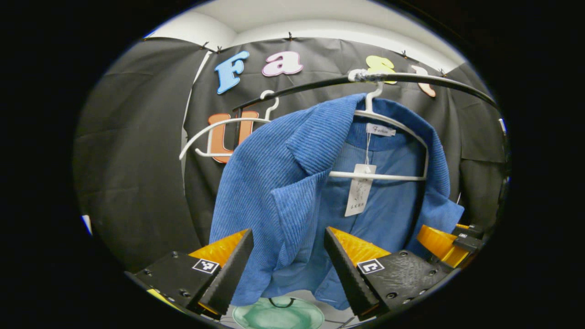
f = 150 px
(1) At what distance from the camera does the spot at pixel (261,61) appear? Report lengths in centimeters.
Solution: Approx. 59.6 centimeters
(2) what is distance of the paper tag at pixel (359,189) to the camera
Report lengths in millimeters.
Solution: Approx. 193 millimeters
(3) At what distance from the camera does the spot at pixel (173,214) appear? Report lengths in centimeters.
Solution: Approx. 60.2 centimeters
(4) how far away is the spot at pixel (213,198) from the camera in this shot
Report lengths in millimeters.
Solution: Approx. 744 millimeters
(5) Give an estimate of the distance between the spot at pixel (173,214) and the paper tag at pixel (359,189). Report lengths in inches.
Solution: Approx. 36.5 inches
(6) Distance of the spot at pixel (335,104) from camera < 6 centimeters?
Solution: No
